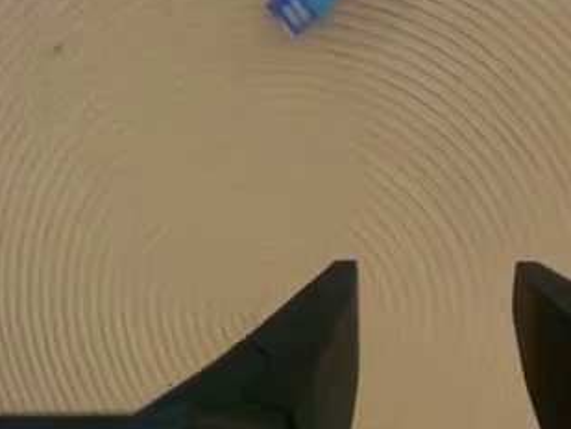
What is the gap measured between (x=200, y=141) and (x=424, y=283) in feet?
0.387

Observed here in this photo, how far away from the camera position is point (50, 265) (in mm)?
296

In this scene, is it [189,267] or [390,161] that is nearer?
[390,161]

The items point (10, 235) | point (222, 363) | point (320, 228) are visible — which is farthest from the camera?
point (10, 235)

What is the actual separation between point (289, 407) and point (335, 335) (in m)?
0.019

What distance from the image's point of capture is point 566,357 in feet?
0.254

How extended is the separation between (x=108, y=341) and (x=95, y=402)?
1.23 inches

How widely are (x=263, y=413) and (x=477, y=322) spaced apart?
22.1 cm

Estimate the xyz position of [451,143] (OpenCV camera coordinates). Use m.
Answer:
(0.072, -0.031, 0.250)

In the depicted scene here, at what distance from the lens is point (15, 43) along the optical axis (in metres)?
0.285

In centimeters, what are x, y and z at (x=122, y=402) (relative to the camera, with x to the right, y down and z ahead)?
(-7.5, 8.8, 29.8)

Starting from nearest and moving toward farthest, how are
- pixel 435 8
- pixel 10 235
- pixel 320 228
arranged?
pixel 435 8, pixel 320 228, pixel 10 235

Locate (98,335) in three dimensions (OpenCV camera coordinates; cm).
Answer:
(-8.5, 5.6, 29.6)

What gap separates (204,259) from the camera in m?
0.280

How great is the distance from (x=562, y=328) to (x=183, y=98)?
219 millimetres

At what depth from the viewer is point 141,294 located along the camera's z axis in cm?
28.9

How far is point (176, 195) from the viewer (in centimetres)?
27.8

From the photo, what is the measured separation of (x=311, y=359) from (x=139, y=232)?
0.737ft

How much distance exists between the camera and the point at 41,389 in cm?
30.6

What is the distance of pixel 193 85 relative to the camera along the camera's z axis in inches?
10.57

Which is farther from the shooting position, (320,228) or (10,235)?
(10,235)

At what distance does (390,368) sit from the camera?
27.2 cm
